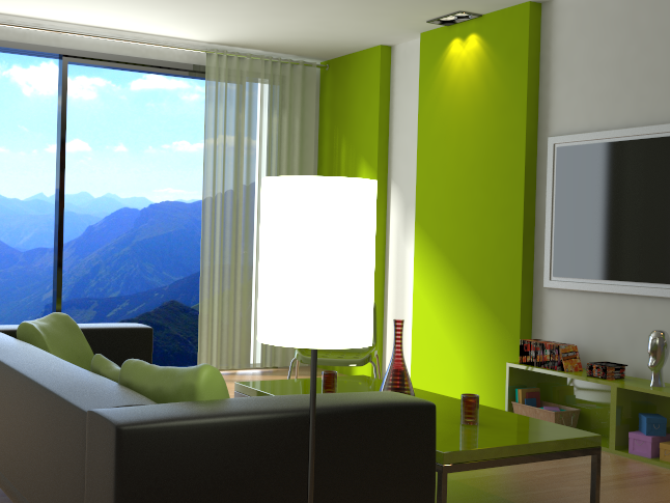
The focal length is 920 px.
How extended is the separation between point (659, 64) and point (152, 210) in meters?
9.13

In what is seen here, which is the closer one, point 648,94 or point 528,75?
point 648,94

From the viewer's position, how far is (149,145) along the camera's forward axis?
13143 mm

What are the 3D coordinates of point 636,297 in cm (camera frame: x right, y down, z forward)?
(168, 25, 528)

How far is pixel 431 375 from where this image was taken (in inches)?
261

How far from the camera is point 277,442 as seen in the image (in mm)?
2481

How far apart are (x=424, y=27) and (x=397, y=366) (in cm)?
325

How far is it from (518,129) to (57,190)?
3.39 m

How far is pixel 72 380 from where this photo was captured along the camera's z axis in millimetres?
2890

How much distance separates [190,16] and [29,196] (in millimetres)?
7143

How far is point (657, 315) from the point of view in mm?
5165

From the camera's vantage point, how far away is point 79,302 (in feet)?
42.4

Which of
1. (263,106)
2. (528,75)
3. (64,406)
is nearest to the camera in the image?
(64,406)

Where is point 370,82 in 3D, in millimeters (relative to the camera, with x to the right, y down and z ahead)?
(280, -1341, 7322)

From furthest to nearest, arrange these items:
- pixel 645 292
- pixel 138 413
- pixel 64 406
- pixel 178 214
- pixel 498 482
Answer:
pixel 178 214
pixel 645 292
pixel 498 482
pixel 64 406
pixel 138 413

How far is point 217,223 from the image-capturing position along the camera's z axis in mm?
7346

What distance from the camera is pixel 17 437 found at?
312 centimetres

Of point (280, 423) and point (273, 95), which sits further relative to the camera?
point (273, 95)

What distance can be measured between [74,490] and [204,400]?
442 mm

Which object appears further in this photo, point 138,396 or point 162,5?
point 162,5

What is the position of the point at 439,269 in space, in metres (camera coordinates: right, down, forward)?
(0.73, 0.12, 6.57)

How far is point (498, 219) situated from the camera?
607 centimetres

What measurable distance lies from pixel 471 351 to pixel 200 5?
2.94 metres
